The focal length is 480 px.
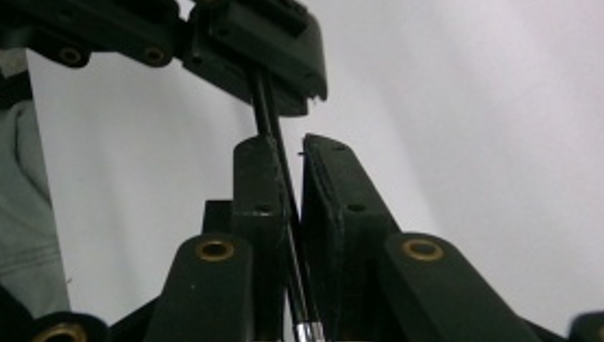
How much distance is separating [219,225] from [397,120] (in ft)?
0.43

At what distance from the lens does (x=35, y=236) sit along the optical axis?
279mm

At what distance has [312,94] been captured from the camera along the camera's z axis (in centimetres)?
13.7

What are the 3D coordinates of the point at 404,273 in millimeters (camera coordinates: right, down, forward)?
(13, 13, 65)

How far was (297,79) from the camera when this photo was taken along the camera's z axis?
13.0cm

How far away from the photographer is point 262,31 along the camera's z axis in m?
0.12

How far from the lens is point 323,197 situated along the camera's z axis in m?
0.08

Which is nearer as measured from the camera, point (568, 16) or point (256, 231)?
point (256, 231)

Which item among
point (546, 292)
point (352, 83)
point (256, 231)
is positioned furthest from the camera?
point (352, 83)

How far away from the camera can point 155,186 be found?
0.20m

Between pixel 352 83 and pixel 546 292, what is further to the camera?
pixel 352 83

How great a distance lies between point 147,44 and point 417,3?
0.440 feet

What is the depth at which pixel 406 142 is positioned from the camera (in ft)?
0.64

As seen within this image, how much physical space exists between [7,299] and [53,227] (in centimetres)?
5.1

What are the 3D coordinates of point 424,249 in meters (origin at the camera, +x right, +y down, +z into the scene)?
(0.017, 0.011, 0.072)

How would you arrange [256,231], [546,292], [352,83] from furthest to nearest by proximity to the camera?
[352,83]
[546,292]
[256,231]

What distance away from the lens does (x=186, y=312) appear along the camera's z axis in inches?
2.22

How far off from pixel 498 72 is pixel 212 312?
0.18m

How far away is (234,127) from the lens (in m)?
0.20

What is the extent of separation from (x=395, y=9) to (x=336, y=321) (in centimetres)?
16.4

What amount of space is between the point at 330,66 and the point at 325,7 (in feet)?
0.09

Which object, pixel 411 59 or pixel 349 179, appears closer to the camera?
pixel 349 179

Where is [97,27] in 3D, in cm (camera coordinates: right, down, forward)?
(-5.0, -3.5, 10.8)
